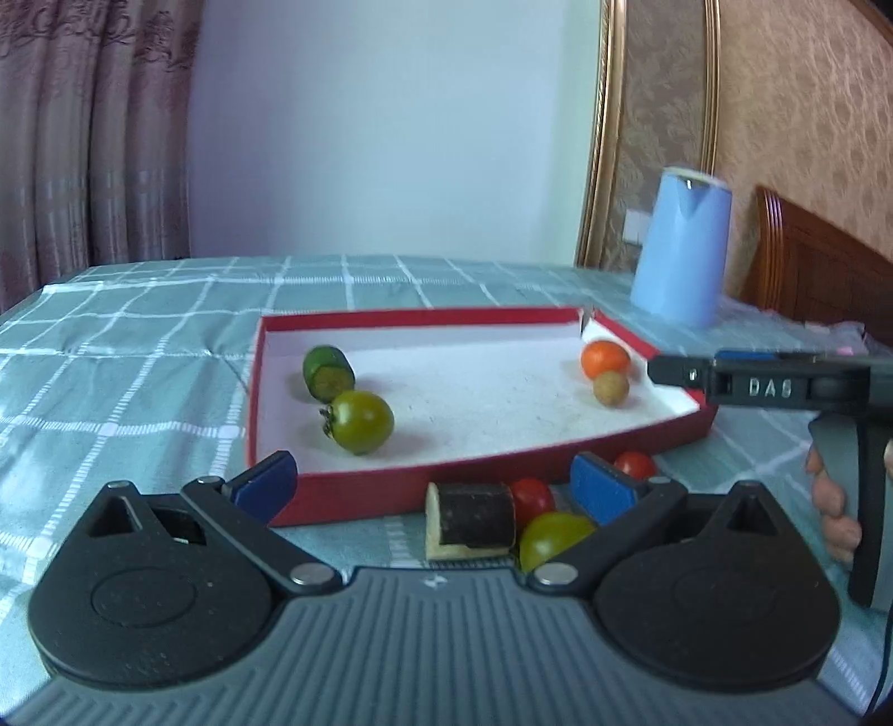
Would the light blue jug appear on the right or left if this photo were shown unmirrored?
right
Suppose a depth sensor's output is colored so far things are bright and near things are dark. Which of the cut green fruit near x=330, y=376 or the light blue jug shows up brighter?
the light blue jug
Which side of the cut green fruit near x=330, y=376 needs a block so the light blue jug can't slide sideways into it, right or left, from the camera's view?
right
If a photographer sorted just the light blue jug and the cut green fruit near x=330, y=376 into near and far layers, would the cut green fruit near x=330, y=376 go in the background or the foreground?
the foreground
